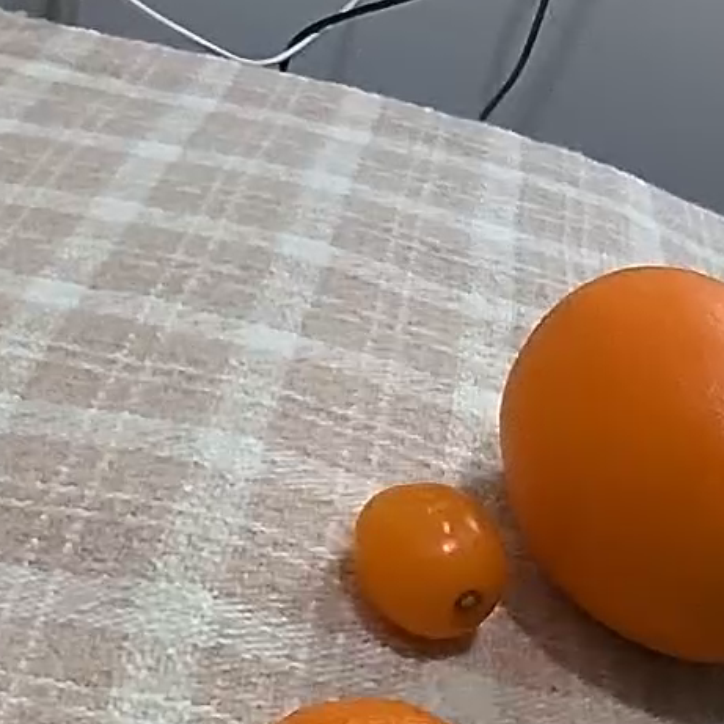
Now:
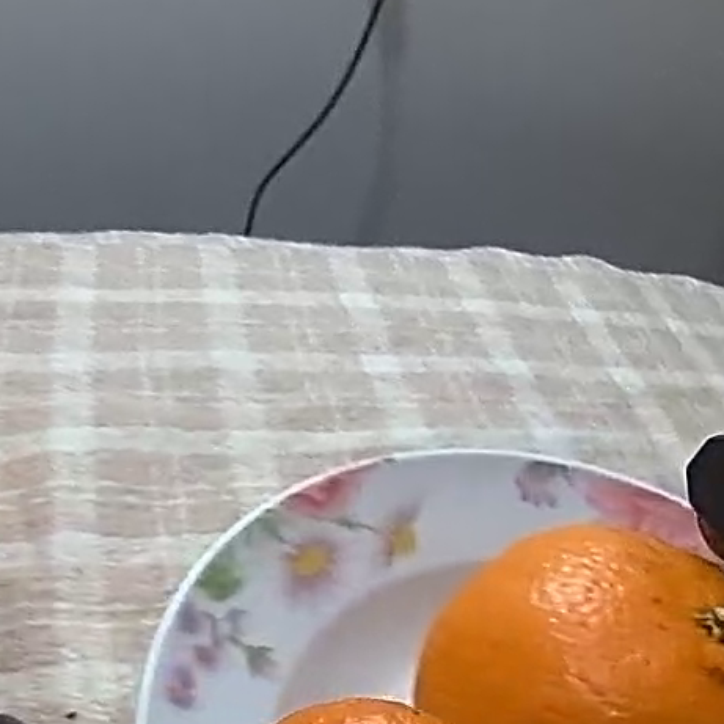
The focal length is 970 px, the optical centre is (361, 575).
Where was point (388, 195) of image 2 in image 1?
out of view
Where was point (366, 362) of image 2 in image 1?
out of view
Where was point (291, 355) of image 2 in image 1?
out of view
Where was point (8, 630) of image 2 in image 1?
out of view
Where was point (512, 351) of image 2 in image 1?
out of view
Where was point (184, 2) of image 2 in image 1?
out of view
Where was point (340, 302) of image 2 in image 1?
out of view
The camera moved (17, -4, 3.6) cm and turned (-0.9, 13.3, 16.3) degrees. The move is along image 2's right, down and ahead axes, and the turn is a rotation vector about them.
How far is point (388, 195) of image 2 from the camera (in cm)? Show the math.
Match in image 1: out of view, so can't triangulate
Estimated depth ≈ 51.9 cm
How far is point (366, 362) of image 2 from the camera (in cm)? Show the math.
Match in image 1: out of view, so can't triangulate
Estimated depth ≈ 30.7 cm
